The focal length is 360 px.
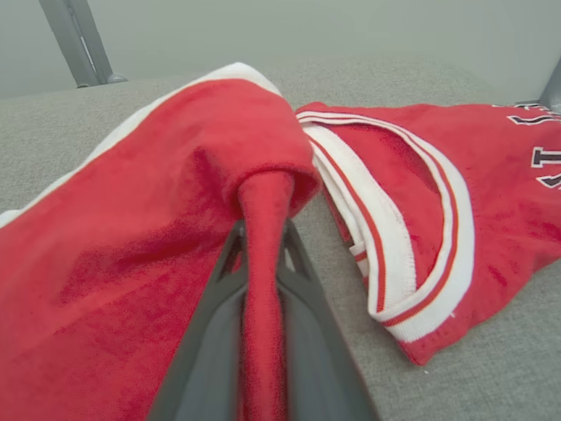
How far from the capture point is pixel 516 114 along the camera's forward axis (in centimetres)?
24.8

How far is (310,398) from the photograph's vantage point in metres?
0.060

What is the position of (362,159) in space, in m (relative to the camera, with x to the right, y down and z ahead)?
(0.049, -0.031, 0.220)

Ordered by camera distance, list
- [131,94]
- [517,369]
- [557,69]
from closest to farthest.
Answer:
[517,369] < [131,94] < [557,69]

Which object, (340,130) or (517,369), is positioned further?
(340,130)

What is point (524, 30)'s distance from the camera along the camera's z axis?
0.685 m

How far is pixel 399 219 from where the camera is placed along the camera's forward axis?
0.195 m

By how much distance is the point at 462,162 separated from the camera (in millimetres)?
218

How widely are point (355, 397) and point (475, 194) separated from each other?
0.184 m

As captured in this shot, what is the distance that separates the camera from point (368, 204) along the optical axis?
19.9cm

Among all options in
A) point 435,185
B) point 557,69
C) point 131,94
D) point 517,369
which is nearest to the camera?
point 517,369

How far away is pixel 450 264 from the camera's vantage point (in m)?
0.182

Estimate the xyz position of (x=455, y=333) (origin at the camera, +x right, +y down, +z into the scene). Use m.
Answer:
(0.079, 0.056, 0.171)

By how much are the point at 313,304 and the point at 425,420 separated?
0.409ft

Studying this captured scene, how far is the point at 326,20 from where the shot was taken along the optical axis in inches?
24.01

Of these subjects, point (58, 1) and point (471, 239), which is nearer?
point (471, 239)

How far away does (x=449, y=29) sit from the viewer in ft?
2.164

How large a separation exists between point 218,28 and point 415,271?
1.817ft

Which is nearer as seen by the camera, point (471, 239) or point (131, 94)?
point (471, 239)

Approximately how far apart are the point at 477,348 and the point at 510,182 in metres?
0.103

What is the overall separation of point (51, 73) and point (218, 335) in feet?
2.241

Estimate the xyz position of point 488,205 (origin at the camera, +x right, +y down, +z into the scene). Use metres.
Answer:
(0.118, -0.003, 0.212)

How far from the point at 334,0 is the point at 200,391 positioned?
0.661m
